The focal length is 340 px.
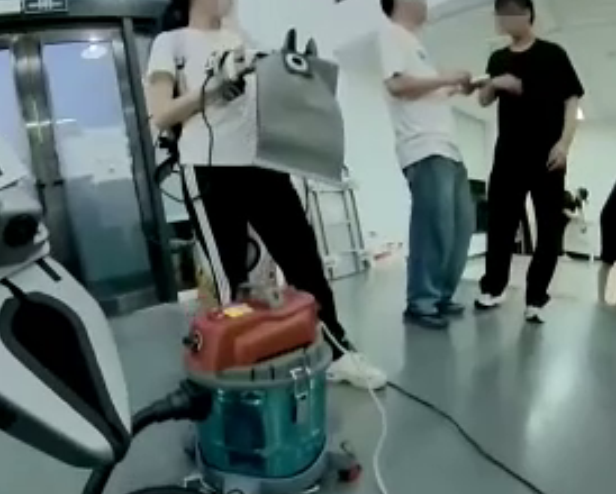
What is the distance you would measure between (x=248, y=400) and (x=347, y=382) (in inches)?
29.55

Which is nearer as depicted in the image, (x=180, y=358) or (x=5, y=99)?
(x=180, y=358)

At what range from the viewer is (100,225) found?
2.452 meters

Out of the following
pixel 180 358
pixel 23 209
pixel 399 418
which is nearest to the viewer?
pixel 23 209

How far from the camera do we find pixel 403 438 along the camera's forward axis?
917 mm

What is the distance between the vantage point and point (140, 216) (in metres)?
2.709

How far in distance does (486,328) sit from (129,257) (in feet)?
8.465

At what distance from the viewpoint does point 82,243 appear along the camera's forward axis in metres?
2.335

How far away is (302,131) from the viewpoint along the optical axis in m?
0.923

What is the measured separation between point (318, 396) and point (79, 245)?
2.455 metres

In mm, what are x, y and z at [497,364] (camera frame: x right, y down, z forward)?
(829, 437, 1417)

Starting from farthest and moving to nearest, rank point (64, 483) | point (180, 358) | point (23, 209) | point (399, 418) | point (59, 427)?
point (180, 358), point (399, 418), point (64, 483), point (23, 209), point (59, 427)

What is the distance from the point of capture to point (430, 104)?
1.774 m

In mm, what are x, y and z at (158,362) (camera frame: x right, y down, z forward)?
(-730, 560, 1523)

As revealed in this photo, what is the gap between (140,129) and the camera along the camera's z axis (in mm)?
2707

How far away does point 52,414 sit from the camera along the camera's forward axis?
10.3cm

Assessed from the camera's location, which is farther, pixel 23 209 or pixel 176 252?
pixel 176 252

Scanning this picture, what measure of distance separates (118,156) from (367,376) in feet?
8.335

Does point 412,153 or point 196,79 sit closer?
point 196,79

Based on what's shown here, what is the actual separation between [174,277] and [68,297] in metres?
2.886

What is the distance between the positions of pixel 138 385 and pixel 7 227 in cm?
141.7

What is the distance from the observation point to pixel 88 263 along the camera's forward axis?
236.4 cm

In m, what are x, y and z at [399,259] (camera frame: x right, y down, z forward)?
(1.048, 0.119, 4.200)
